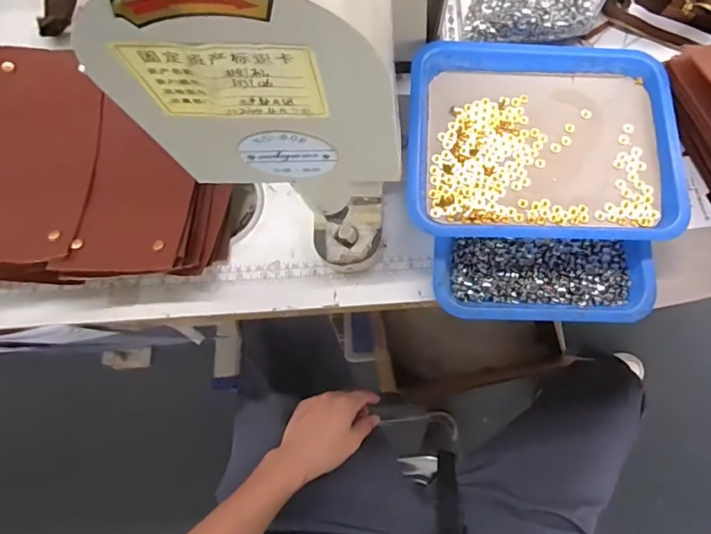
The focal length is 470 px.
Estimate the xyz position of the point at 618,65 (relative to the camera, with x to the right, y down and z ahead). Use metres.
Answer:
(0.291, -0.223, 0.463)

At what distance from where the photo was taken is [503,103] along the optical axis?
1.598 feet

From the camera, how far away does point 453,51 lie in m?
0.485

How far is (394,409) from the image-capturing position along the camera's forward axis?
3.585 feet

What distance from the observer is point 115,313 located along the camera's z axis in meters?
0.533

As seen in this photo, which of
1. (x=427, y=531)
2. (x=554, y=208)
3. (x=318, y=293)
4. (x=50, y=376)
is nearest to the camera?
(x=554, y=208)

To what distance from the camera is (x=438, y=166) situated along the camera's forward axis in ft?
1.580

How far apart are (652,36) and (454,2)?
0.253 metres

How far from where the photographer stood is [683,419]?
42.14 inches

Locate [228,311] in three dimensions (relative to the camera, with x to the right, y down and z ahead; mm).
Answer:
(-124, 42, 516)

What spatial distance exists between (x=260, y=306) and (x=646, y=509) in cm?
109.6

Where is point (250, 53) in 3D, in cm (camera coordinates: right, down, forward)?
(-4.0, -8.3, 18.3)

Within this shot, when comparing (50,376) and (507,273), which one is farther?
(50,376)

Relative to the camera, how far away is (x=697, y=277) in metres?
0.472

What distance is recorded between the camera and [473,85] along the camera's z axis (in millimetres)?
500

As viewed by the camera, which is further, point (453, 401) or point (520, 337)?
point (453, 401)

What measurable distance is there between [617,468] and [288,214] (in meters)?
0.543

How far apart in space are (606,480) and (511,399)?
1.630 ft

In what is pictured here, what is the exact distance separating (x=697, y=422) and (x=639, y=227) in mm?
913

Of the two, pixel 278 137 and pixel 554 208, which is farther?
pixel 554 208

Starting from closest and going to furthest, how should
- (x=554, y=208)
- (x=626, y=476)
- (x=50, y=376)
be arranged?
(x=554, y=208) < (x=626, y=476) < (x=50, y=376)

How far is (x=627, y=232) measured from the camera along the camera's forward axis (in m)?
0.432

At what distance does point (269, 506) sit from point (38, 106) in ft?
1.590
